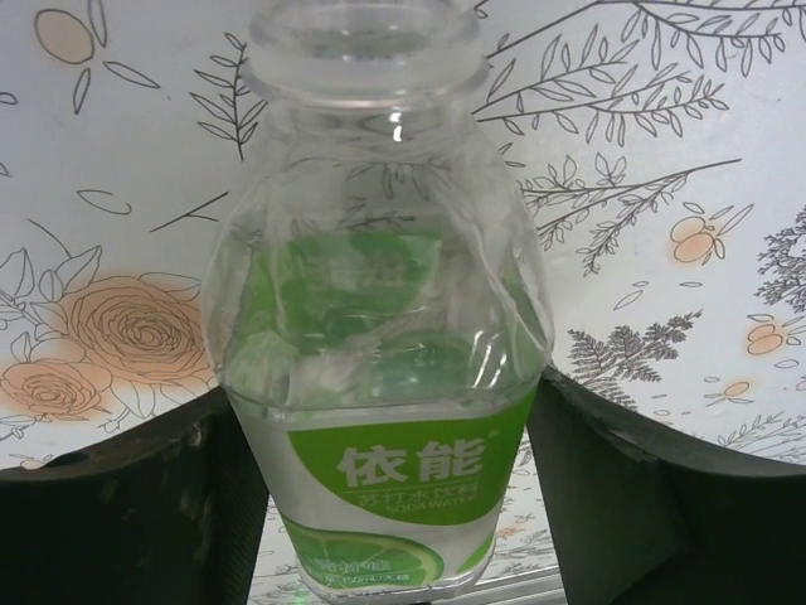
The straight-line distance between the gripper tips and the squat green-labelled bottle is sixty-eight millimetres.
